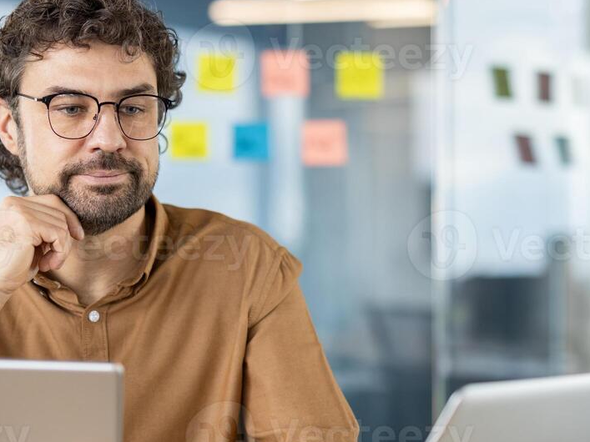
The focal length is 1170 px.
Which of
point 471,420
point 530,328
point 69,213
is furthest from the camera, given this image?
point 530,328

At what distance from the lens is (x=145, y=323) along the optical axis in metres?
1.81

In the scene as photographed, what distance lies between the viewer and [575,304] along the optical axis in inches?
134

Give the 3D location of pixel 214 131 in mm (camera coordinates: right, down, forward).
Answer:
(-245, -271, 3543)

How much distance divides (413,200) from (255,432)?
1.90 m

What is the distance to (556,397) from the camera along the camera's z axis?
44.5 inches

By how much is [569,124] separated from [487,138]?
24 centimetres

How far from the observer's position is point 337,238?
3.57 m

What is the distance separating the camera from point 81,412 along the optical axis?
116 centimetres

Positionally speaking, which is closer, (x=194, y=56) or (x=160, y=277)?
(x=160, y=277)

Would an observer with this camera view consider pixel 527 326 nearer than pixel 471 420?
No

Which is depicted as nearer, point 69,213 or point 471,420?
point 471,420

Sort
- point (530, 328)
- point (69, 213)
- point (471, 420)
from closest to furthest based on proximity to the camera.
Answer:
point (471, 420), point (69, 213), point (530, 328)

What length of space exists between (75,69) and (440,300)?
1.88m

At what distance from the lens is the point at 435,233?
351cm

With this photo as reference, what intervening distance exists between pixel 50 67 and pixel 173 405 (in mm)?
578

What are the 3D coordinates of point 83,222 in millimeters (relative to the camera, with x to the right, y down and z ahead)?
(-336, 2, 1845)

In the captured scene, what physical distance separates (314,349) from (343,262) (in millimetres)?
1796

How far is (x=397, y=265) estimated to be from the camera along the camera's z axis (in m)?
3.54

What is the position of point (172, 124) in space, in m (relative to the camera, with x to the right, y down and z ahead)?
(-0.37, -0.29, 3.51)

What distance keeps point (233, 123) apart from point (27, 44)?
163 centimetres

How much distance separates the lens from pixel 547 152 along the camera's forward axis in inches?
136

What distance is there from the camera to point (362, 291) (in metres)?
3.57
